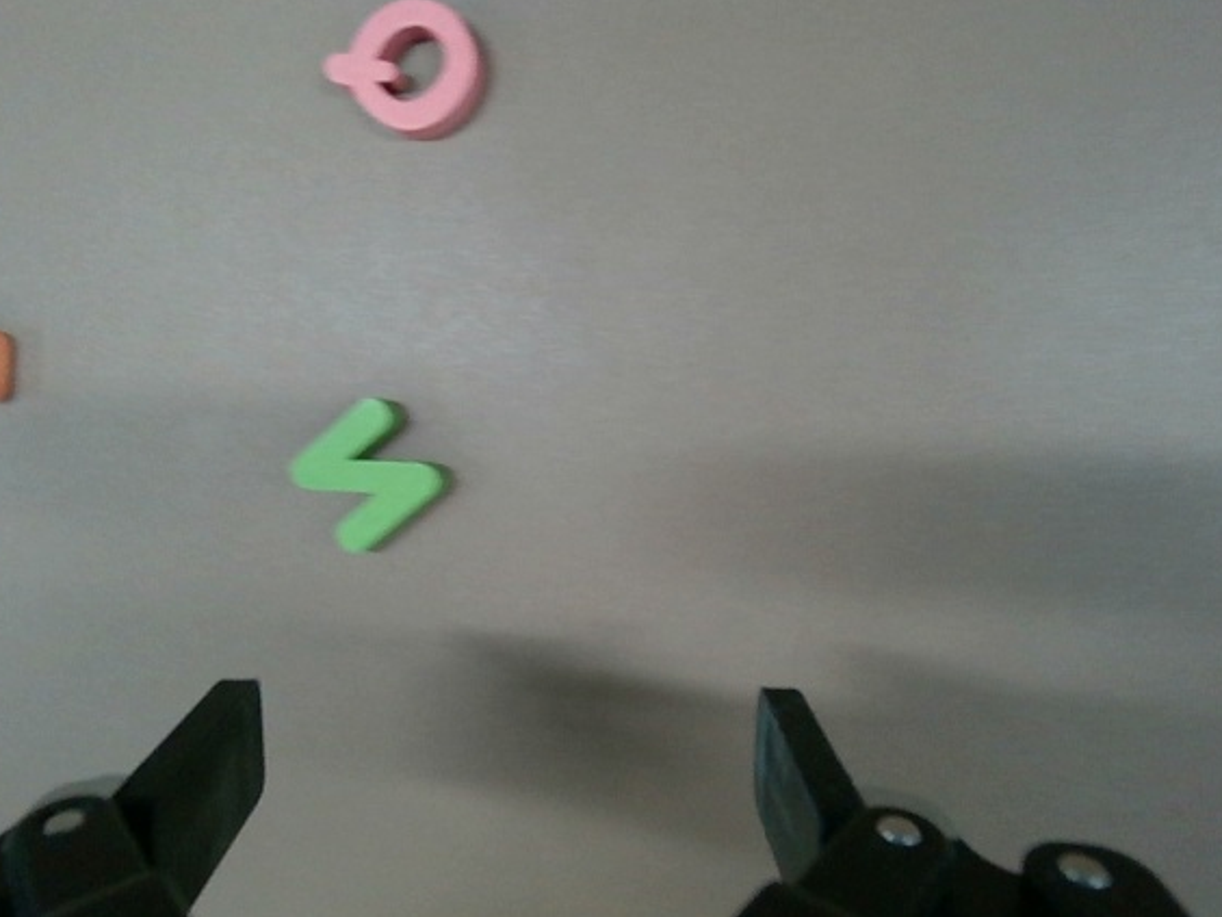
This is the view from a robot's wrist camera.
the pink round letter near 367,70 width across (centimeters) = 4
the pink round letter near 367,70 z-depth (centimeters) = 21
